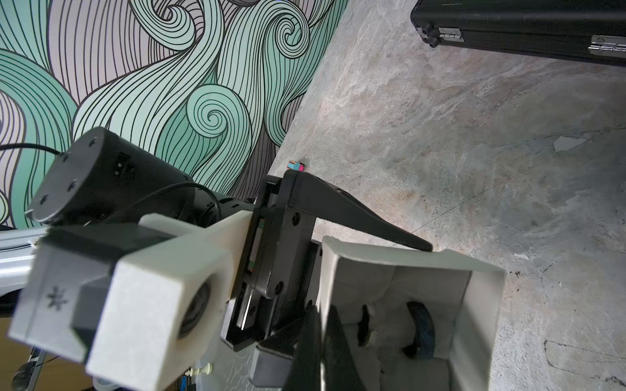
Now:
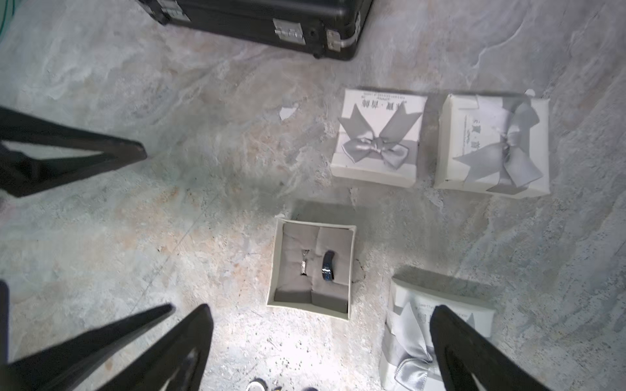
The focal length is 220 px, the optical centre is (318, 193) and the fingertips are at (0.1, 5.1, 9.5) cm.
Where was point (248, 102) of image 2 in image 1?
[510, 124]
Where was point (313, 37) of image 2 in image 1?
out of view
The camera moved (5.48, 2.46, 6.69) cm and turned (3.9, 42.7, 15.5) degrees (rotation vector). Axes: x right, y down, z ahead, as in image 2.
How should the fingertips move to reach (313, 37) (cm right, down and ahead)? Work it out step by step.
Same point in image 1: out of view, so can't triangulate
Depth by eye: about 22.9 cm
Right of the camera: about -0.5 cm
Down from the camera: about -15.1 cm
From the fingertips = (right, down, depth) - fingertips = (-0.5, -15.1, 22.9) - (0.1, 5.1, 9.5) = (-0.6, -20.2, 13.4) cm
Between the fingers? no
